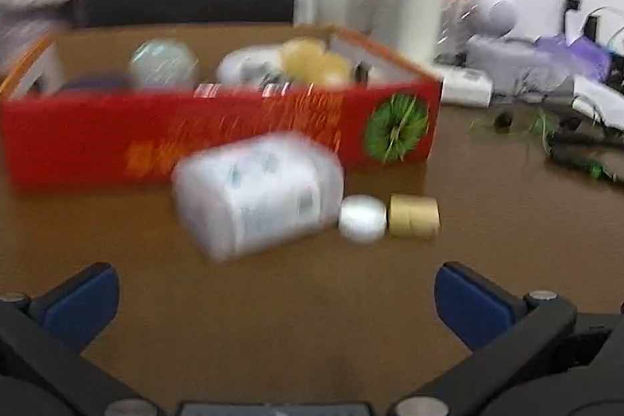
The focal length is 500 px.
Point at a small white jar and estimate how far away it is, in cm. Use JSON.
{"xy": [362, 219], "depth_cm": 29.9}
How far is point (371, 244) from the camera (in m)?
0.29
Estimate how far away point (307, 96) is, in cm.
33.9
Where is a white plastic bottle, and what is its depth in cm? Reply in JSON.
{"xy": [258, 201], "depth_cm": 26.4}
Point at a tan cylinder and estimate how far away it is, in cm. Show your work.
Position in the image: (414, 216)
Endpoints: (413, 237), (415, 196)
Apparent size = √((415 - 413)² + (237 - 196)²) = 41 px
True size ≈ 2.7 cm
Depth = focal length · true size / apparent size = 500 · 2.7 / 41 = 32.9 cm
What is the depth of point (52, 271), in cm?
24.7
